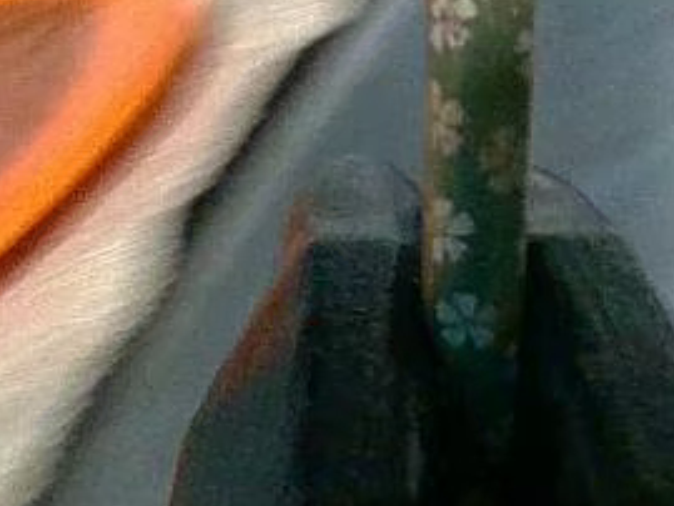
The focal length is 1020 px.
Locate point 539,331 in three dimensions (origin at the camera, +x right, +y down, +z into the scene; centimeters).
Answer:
(1.4, 0.5, 7.0)

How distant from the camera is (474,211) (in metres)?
0.067

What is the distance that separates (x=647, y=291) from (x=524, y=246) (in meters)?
0.010

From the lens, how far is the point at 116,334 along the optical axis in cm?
15.9

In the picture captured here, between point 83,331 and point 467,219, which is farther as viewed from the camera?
point 83,331

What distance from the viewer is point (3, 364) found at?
15.7cm

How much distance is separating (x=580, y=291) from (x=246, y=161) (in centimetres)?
13.0

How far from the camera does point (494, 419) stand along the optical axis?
0.073 m

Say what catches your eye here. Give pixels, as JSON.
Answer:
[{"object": "green floral band", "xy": [484, 23]}]

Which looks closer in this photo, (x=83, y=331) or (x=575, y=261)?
(x=575, y=261)

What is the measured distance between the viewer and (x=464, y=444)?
73 mm

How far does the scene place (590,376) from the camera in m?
0.065

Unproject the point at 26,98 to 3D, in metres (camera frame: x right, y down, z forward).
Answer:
(-0.070, -0.035, 0.224)

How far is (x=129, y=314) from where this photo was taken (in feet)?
0.531

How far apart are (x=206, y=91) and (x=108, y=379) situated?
0.071 metres

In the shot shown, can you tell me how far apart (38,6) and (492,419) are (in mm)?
226

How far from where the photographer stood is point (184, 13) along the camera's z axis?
23.5cm

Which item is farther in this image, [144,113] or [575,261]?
[144,113]
